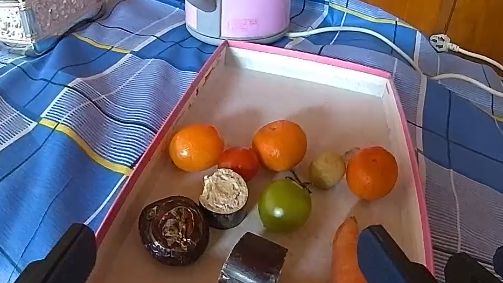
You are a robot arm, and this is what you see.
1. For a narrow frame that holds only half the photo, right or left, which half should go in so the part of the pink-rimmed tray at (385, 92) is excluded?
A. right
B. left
B.
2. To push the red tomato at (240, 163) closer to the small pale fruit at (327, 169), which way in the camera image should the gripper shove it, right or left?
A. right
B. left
A.
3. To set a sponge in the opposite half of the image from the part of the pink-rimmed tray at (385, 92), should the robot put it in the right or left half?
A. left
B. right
A.
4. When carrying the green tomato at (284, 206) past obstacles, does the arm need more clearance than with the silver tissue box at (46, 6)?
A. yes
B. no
B.
